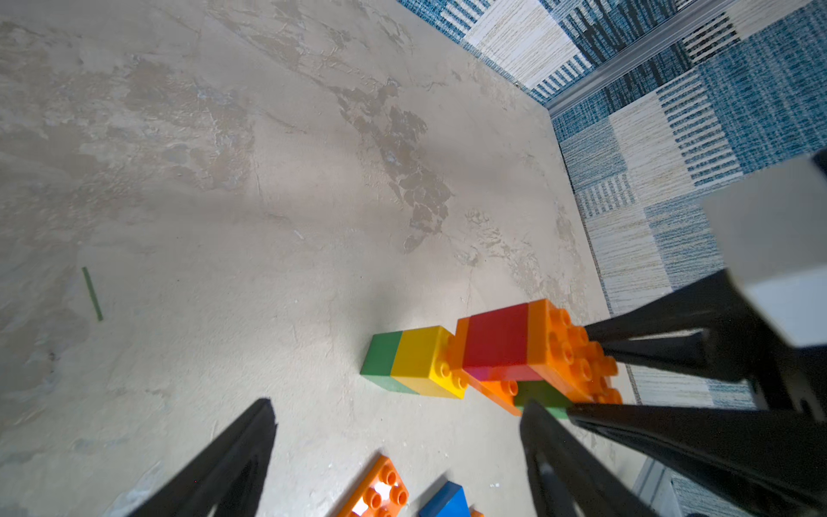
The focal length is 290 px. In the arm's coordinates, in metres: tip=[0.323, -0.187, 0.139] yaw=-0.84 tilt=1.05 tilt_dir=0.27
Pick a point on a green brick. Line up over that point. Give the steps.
Green brick: at (538, 390)
Spot straight below the gripper: (282, 403)
Offset right in the picture ≈ 0.104 m
Offset up in the picture ≈ 0.006 m
Picture right, in the arm's axes = (cos(yaw), sin(yaw)) = (cos(-0.84), sin(-0.84)) = (0.667, -0.745)
Picture up, in the arm's axes = (-sin(yaw), cos(yaw)) = (0.745, 0.667)
Move = offset right × picture right + offset up × picture up = 0.104 × (0.667, -0.745) + 0.006 × (0.745, 0.667) = (0.074, -0.073) m
Target = tip + move = (0.323, -0.187) + (0.074, -0.073) = (0.397, -0.260) m
Distance to move = √(0.074² + (-0.073)²) = 0.104 m
Lined up before the move (within 0.02 m)? 0.104 ≥ 0.02, so no
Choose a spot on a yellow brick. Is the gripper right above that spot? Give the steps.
Yellow brick: at (420, 369)
Spot straight below the gripper: (282, 403)
Offset right in the picture ≈ 0.058 m
Offset up in the picture ≈ 0.018 m
Picture right, in the arm's axes = (cos(yaw), sin(yaw)) = (cos(-0.84), sin(-0.84)) = (0.667, -0.745)
Picture up, in the arm's axes = (-sin(yaw), cos(yaw)) = (0.745, 0.667)
Move = offset right × picture right + offset up × picture up = 0.058 × (0.667, -0.745) + 0.018 × (0.745, 0.667) = (0.052, -0.031) m
Target = tip + move = (0.323, -0.187) + (0.052, -0.031) = (0.375, -0.218) m
Distance to move = √(0.052² + (-0.031)²) = 0.061 m
Lined up (within 0.02 m)? 0.061 ≥ 0.02, so no
